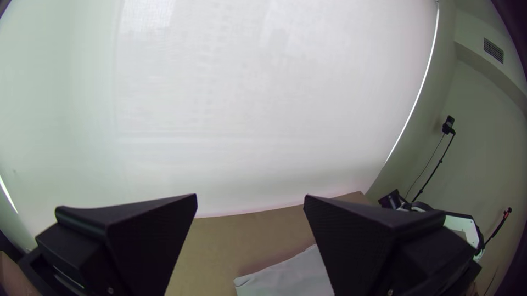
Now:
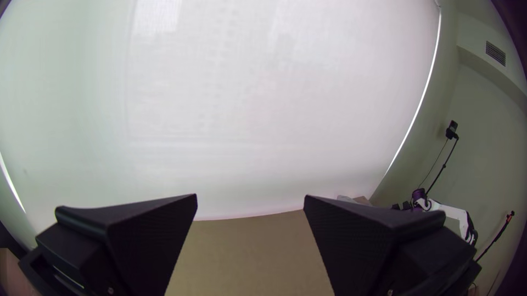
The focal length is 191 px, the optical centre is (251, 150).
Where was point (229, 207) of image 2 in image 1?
[224, 204]
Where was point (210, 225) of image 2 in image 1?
[206, 223]
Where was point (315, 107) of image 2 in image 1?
[311, 102]
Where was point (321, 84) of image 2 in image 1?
[317, 79]
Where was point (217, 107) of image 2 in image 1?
[211, 103]
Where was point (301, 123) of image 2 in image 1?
[296, 119]
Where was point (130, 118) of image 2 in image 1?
[123, 116]
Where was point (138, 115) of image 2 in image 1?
[131, 113]
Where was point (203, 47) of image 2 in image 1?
[196, 43]
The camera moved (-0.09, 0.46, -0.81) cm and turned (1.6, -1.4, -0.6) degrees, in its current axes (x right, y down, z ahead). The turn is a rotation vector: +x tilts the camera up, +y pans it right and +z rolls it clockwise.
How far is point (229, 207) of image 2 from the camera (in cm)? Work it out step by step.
In image 1: (224, 204)
Lens distortion: small
Corrected for the turn = (224, 204) rotated by (-1.6, 1.4, 0.6) degrees = (228, 209)
Shift in y = 209 - 207 = 2 px, too small to triangulate
Depth by eye ≈ 60.0 cm
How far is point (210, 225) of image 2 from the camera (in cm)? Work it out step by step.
In image 1: (206, 223)
Lens distortion: too large to triangulate
Depth by eye ≈ 54.2 cm
